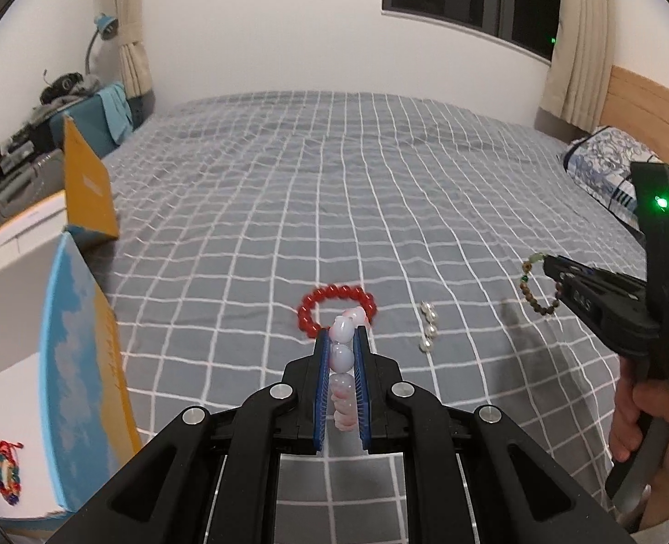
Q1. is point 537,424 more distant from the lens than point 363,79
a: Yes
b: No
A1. b

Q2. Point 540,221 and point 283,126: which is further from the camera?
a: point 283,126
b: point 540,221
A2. a

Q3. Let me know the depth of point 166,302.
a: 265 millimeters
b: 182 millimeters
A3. a

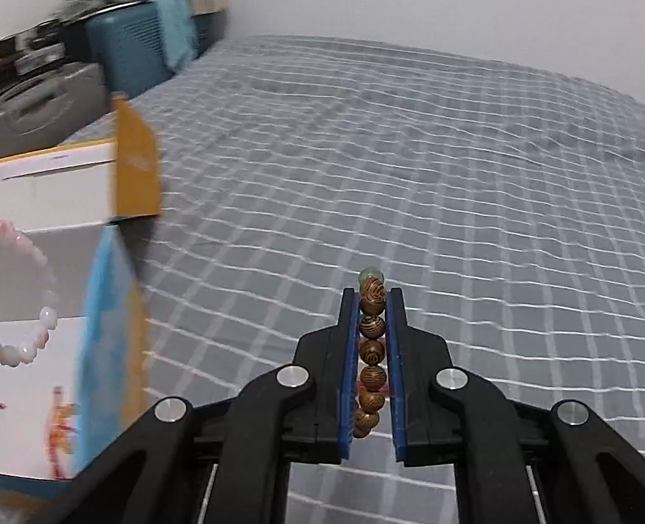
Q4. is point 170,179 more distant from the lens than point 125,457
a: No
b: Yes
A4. b

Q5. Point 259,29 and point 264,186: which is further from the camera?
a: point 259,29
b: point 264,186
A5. a

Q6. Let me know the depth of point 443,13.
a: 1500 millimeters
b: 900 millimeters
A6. b

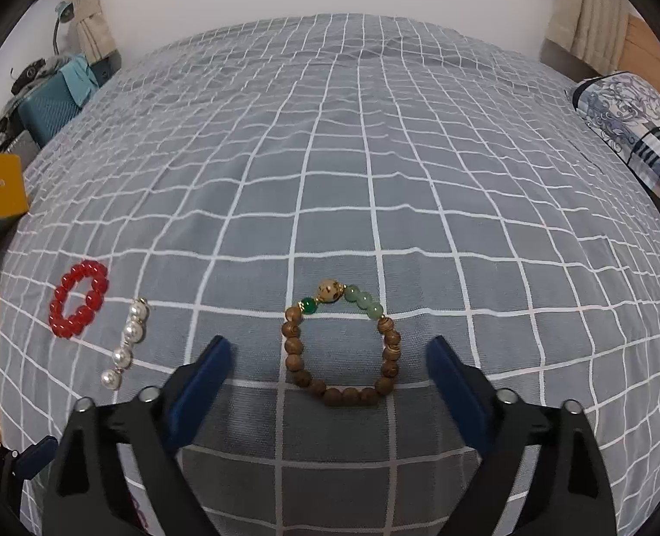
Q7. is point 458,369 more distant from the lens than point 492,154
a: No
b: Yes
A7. a

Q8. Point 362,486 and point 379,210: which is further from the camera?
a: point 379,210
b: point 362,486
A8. a

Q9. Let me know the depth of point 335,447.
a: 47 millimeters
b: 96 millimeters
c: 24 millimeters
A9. b

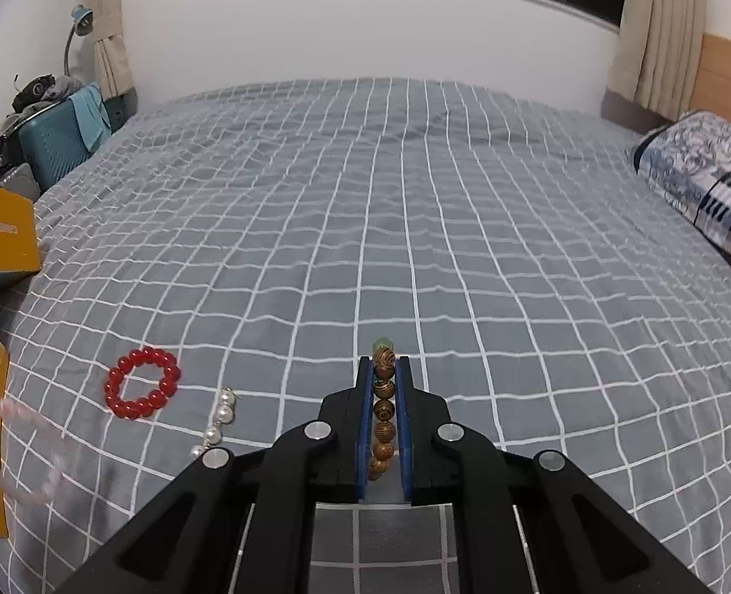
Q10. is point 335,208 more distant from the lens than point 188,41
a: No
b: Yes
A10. a

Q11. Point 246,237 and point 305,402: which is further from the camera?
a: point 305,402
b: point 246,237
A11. b

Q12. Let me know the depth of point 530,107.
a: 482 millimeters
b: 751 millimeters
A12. b

